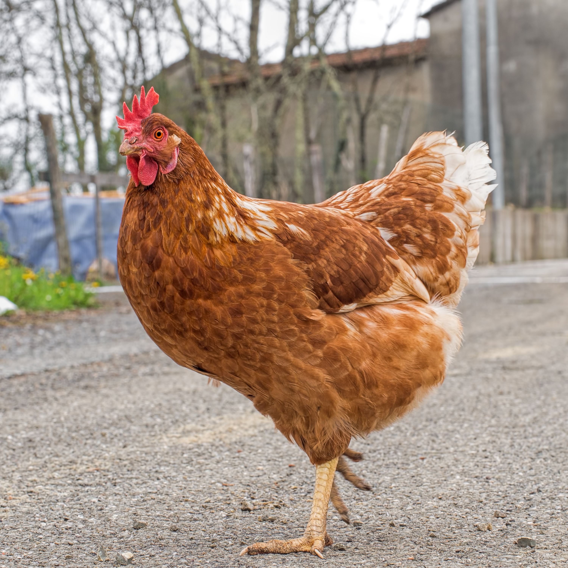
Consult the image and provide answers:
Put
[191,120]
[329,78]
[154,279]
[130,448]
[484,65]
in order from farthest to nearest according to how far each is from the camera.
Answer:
[484,65] > [191,120] > [329,78] > [130,448] > [154,279]

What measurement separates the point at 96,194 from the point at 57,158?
5.34 feet

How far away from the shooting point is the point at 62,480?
284 cm

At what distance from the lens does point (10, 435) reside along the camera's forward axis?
3.44 meters

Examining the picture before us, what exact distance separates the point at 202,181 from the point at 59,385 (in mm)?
3005

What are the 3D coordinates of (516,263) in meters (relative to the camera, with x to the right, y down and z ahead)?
(6.93, -0.62, 18.14)

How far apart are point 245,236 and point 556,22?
2129 centimetres

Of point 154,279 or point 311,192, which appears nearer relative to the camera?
point 154,279

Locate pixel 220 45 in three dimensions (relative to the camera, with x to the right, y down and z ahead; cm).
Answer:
(-141, -533, 1358)

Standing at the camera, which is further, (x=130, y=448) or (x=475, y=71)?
(x=475, y=71)

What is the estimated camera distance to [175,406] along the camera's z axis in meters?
4.09

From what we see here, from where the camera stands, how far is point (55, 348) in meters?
6.00

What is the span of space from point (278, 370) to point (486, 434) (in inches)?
74.0

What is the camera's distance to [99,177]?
1111 centimetres

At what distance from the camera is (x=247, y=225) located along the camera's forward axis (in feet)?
7.26

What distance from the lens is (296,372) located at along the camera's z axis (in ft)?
6.82

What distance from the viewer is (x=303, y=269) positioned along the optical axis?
2.21m

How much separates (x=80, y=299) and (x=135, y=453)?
5782 millimetres

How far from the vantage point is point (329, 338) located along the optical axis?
2146mm

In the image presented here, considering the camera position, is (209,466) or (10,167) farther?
(10,167)

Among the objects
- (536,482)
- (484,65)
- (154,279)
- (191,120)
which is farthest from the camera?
(484,65)

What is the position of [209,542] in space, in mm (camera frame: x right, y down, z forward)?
(-278, 969, 2273)

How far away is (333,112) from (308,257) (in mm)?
13982
